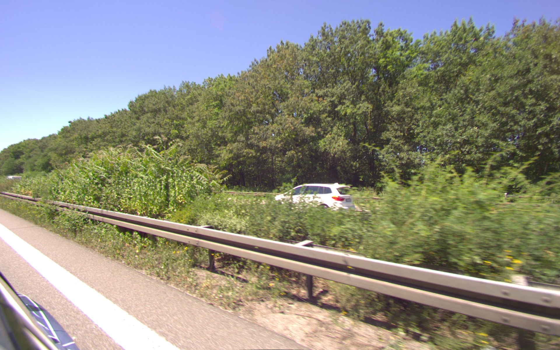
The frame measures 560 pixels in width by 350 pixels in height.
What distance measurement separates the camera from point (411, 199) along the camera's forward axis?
404 centimetres

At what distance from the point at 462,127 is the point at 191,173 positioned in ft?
75.1

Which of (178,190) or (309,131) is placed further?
(309,131)

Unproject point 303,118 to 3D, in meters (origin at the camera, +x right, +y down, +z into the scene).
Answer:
(2.85, -5.59, 30.18)

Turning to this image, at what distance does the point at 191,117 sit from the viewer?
56.2 metres

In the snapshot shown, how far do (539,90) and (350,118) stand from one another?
616 inches

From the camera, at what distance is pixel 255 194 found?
565 centimetres

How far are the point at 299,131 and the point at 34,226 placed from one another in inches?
931

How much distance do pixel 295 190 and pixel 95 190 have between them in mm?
5940

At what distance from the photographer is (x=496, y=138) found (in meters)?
20.2

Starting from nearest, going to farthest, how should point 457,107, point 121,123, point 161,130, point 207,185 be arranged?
point 207,185 → point 457,107 → point 161,130 → point 121,123

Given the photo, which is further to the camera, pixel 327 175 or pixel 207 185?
pixel 327 175

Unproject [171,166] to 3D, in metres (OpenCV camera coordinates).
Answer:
(-2.61, -0.18, 7.26)

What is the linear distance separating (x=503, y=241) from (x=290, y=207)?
277 centimetres

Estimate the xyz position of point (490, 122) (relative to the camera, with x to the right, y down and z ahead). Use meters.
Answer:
(14.98, -3.50, 20.26)

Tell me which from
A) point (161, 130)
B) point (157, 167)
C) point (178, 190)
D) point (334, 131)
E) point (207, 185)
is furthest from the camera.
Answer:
point (161, 130)

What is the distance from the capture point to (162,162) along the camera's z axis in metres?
7.22

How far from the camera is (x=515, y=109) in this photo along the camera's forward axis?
1888cm

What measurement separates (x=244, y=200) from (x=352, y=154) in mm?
26600

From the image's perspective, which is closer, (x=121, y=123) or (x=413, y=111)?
(x=413, y=111)

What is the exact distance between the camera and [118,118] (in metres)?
68.6

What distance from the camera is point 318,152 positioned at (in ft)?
104

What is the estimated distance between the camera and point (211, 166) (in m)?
7.51
